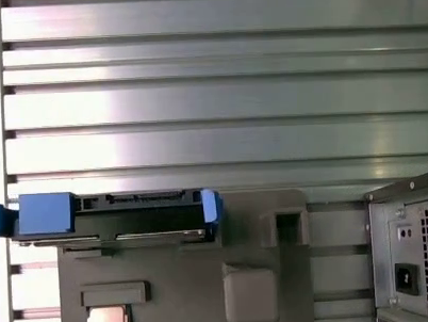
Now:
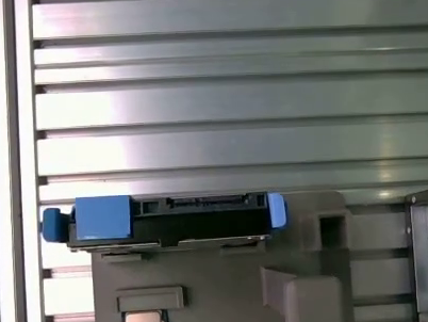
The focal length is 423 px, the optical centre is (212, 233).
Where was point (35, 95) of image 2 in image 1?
[4, 96]
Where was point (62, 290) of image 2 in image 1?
[30, 285]
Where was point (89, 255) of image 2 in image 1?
[55, 251]
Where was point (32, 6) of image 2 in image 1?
[1, 10]
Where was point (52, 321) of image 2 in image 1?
[21, 315]
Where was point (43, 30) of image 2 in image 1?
[12, 32]
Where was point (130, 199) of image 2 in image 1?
[70, 196]
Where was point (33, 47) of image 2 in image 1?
[2, 49]
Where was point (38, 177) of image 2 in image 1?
[7, 176]
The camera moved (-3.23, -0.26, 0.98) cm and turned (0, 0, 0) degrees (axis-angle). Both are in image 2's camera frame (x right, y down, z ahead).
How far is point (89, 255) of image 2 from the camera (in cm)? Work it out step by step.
In image 1: (55, 251)
Lens distortion: small
Corrected for the turn = (55, 251) rotated by (0, 0, 0) degrees = (55, 251)
Disparity in x = 55 - 89 = -34 px
Pixels from centre = 55 - 212 = -157 px
Depth = (focal length * move right - pixels from centre * move ahead) / disparity = (423 * (-3.23) - (-157) * 0.98) / (-34) = (-1366.29 - (-153.86)) / (-34) = -1212.43 / (-34) = 35.7 cm
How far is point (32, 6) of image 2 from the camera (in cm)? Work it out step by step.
In image 1: (1, 10)
Lens distortion: small
Corrected for the turn = (1, 10) rotated by (0, 0, 0) degrees = (1, 10)
Disparity in x = 1 - 32 = -31 px
Pixels from centre = 1 - 212 = -211 px
Depth = (focal length * move right - pixels from centre * move ahead) / disparity = (423 * (-3.23) - (-211) * 0.98) / (-31) = (-1366.29 - (-206.78)) / (-31) = -1159.51 / (-31) = 37.4 cm
